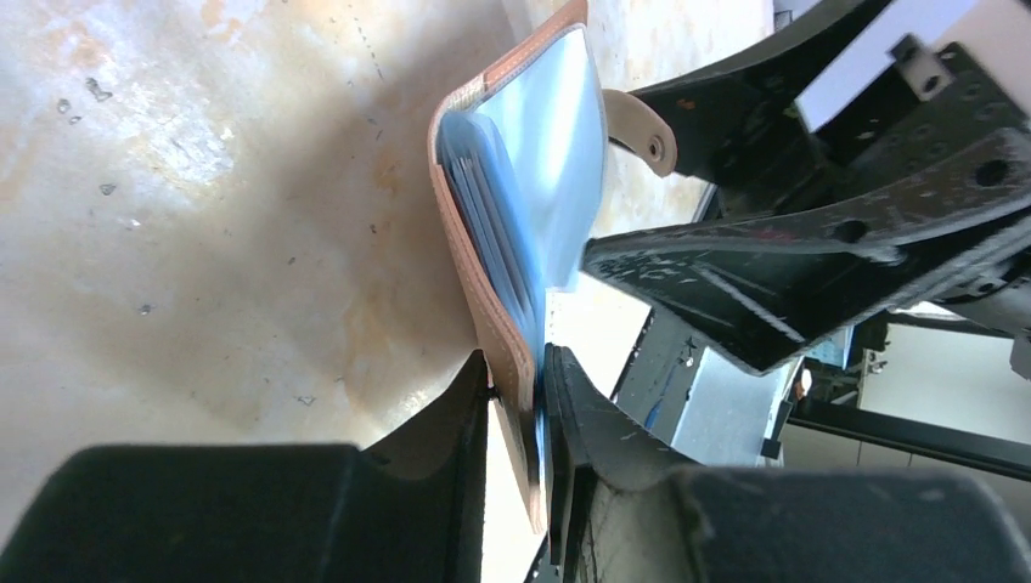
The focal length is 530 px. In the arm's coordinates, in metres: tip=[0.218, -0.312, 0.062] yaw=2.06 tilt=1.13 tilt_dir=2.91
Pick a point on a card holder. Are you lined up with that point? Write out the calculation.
Card holder: pixel (524, 124)
Spot straight below the gripper: (405, 337)
Offset right in the image ≈ 0.010 m
Offset up in the image ≈ 0.067 m
Image right, in the arm's axes = (cos(yaw), sin(yaw)) = (cos(2.06), sin(2.06)) = (-0.470, 0.883)
Image up, in the arm's axes = (-sin(yaw), cos(yaw)) = (-0.883, -0.470)
Move = offset right * image right + offset up * image up = 0.010 * (-0.470, 0.883) + 0.067 * (-0.883, -0.470) = (-0.064, -0.023) m
Goal = tip + move = (0.218, -0.312) + (-0.064, -0.023) = (0.154, -0.335) m
Distance to move = sqrt((-0.064)^2 + (-0.023)^2) = 0.068 m
Lined up (within 0.02 m)? 0.068 >= 0.02, so no
